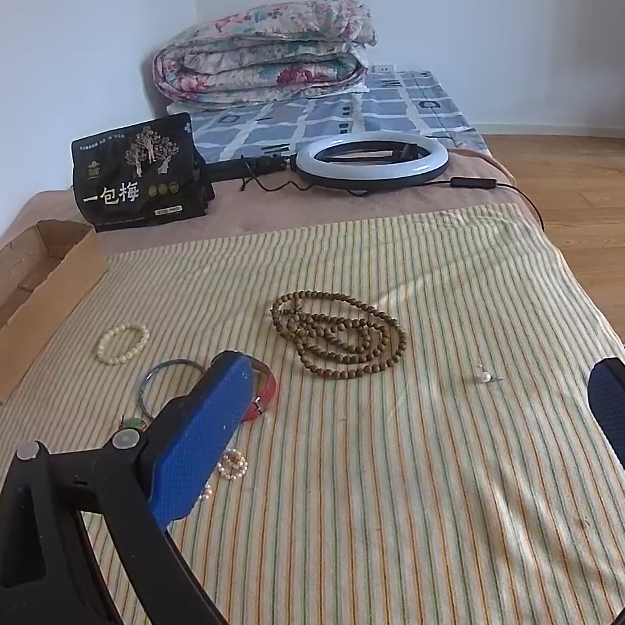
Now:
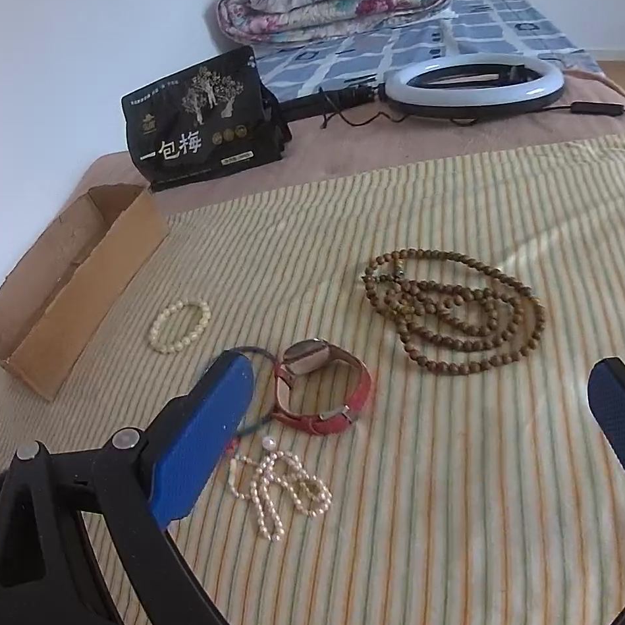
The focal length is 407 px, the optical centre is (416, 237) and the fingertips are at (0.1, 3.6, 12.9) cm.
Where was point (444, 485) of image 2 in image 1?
[330, 456]
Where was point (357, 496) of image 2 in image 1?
[267, 465]
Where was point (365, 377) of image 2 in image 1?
[272, 380]
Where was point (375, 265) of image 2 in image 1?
[280, 301]
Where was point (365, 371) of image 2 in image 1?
[272, 375]
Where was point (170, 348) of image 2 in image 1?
[115, 361]
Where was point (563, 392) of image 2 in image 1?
[418, 393]
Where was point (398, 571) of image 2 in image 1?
[299, 519]
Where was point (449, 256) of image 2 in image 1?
[336, 297]
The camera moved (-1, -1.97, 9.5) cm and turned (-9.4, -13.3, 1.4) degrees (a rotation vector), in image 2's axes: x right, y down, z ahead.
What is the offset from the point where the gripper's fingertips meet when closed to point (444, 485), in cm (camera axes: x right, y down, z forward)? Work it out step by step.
In image 1: (330, 456)
Lens distortion: large, but it has little effect on this depth
Without the rotation = (330, 456) rotated by (9.4, 13.3, -1.4) degrees = (433, 374)
Parallax in y = 374 - 485 = -111 px
Pixels from centre = 374 - 237 = 137 px
Depth = (focal length * move down - pixels from centre * move ahead) / parallax = (407 * (-1.97) - 137 * 9.5) / (-111) = (-801.79 - 1301.5) / (-111) = -2103.29 / (-111) = 18.9 cm
Right of the camera ≈ 1.5 cm
Down from the camera ≈ 13.4 cm
From the fingertips = (right, down, depth) - fingertips = (1.5, 13.4, 18.9) - (0.1, 3.6, 12.9) = (1.4, 9.8, 6.0) cm
If I closed now, would that point be between the fingertips? no
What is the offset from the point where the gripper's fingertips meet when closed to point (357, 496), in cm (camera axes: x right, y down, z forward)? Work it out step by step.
In image 1: (267, 465)
Lens distortion: large, but it has little effect on this depth
Without the rotation = (267, 465) rotated by (9.4, 13.3, -1.4) degrees = (378, 377)
Parallax in y = 377 - 496 = -119 px
Pixels from centre = 377 - 237 = 140 px
Depth = (focal length * move down - pixels from centre * move ahead) / parallax = (407 * (-1.97) - 140 * 9.5) / (-119) = (-801.79 - 1330) / (-119) = -2131.79 / (-119) = 17.9 cm
Right of the camera ≈ -3.1 cm
Down from the camera ≈ 13.5 cm
From the fingertips = (right, down, depth) - fingertips = (-3.1, 13.5, 17.9) - (0.1, 3.6, 12.9) = (-3.2, 9.9, 5.0) cm
If I closed now, would that point be between the fingertips? no
